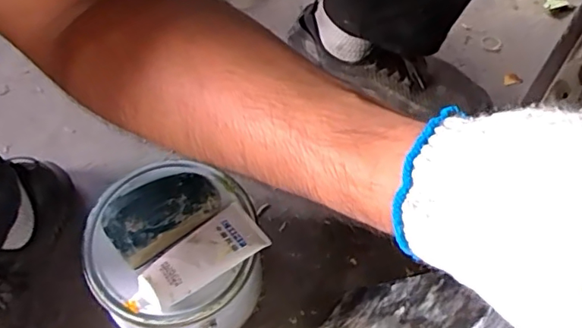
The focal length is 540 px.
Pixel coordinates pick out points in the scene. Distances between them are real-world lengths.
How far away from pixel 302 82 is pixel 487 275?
0.337 ft

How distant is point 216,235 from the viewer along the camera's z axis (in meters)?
0.47

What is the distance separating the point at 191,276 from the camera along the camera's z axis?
44.6 cm

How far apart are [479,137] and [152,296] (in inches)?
13.66

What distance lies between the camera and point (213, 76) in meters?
0.23

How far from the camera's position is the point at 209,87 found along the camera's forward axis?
230mm

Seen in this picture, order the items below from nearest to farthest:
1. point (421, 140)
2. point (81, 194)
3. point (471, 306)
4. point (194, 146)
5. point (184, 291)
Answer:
point (421, 140)
point (194, 146)
point (471, 306)
point (184, 291)
point (81, 194)

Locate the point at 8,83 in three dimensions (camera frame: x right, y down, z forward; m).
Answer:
(-0.379, -0.109, 0.724)

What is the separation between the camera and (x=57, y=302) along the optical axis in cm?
59.0

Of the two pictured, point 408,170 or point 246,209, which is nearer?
point 408,170

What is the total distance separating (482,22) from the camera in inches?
30.18

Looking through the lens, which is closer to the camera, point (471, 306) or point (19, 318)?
point (471, 306)

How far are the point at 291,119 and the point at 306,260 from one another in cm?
43.5

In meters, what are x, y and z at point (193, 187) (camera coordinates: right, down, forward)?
(-0.090, 0.022, 0.496)

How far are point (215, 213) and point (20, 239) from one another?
20.9 centimetres

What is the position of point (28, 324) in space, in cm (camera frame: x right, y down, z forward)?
(-27.7, 16.9, 57.2)

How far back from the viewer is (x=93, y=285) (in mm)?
469

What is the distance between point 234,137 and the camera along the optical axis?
8.74 inches

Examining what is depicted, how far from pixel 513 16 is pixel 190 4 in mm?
639

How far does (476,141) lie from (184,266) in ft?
1.10

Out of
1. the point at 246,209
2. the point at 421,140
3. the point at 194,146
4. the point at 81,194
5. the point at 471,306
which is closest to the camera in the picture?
the point at 421,140

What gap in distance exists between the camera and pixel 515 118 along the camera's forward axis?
0.15 meters
